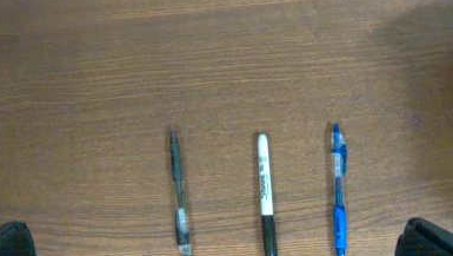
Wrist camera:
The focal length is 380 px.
Give me the side offset to the marker at (x=262, y=150), measured from the fingertips.
A) left by 1.9 inches B) right by 1.9 inches
Answer: B) right by 1.9 inches
gripper has to go left to reach the blue pen at (x=339, y=150)?
A) Yes B) No
Answer: B) No
How far ahead of the fingertips is the blue pen at (x=339, y=150), measured along the gripper's pointing direction?
A) 5.4 inches B) 2.6 inches C) 11.0 inches D) 22.7 inches
Answer: C) 11.0 inches
Would moving the gripper 8.1 inches in its pointing direction leave it still before the marker at (x=262, y=150)?
A) Yes B) No
Answer: A) Yes
